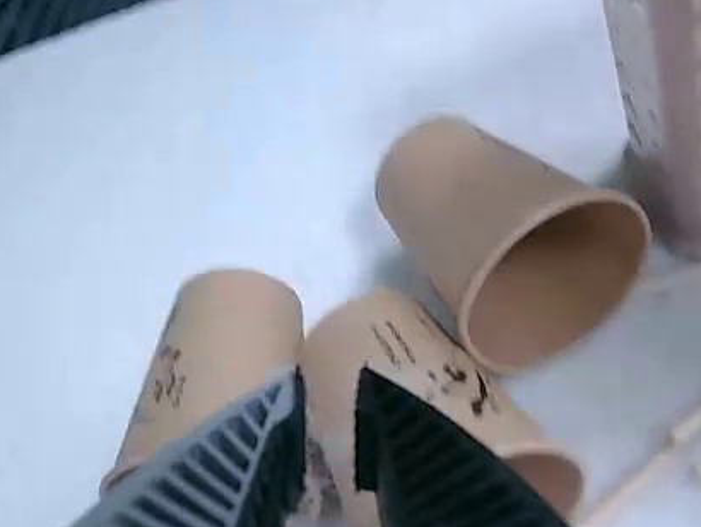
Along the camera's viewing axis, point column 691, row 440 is 9.9 inches out.
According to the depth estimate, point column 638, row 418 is 10.3 inches from the camera.
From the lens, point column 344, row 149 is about 15.0 inches away.
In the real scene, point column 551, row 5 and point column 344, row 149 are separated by 4.8 inches, point to point.
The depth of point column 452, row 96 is 14.6 inches.
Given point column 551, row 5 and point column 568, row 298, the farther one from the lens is point column 551, row 5.
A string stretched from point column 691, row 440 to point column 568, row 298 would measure 2.5 inches.
